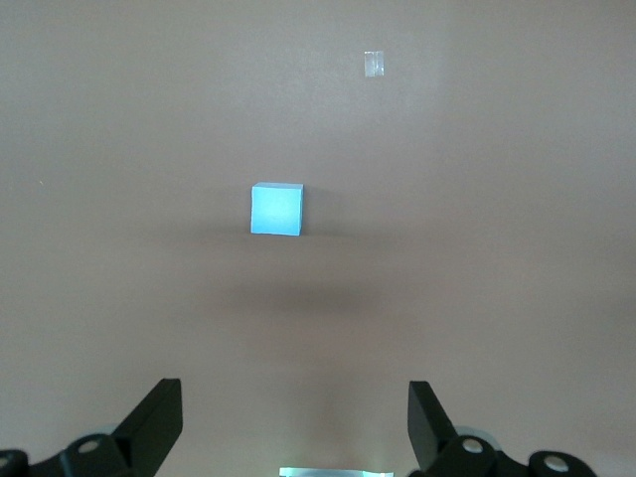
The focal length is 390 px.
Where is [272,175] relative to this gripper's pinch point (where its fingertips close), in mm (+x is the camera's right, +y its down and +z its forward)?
(-56, -155, 364)

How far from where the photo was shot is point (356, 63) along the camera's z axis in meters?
0.489

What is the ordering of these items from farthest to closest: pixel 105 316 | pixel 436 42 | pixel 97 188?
1. pixel 105 316
2. pixel 97 188
3. pixel 436 42

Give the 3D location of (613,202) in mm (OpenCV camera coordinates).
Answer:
(418, -58, 545)

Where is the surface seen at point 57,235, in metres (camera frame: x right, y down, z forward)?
(-0.377, -0.011, 0.546)

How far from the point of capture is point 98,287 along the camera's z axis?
0.569 m

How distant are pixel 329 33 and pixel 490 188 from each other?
29.9 centimetres

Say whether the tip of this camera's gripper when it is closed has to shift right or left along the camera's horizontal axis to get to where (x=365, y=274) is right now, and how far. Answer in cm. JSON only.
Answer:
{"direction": "right", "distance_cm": 7.5}

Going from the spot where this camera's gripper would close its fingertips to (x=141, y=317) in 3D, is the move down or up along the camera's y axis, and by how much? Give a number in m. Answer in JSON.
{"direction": "down", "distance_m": 0.052}

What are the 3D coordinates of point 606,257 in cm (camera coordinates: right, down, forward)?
(42.5, 2.2, 56.8)

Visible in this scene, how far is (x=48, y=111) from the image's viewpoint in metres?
0.499

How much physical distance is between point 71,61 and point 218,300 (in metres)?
0.368

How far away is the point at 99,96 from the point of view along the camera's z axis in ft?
1.625

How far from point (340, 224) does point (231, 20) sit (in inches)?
11.61

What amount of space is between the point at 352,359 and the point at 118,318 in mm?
365

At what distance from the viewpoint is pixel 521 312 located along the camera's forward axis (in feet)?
1.936

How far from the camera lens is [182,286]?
0.571m

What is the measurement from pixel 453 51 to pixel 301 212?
28.4 centimetres

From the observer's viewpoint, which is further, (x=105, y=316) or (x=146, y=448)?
(x=105, y=316)

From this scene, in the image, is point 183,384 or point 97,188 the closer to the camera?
point 97,188

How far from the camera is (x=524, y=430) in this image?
652mm

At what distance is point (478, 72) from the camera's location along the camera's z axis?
0.494 m

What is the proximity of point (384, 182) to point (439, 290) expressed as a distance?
0.186 meters

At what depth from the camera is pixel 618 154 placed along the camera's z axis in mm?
526

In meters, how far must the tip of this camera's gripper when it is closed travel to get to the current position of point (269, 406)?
0.516

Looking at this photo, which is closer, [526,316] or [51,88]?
[51,88]

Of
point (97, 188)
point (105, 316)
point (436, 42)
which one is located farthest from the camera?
point (105, 316)
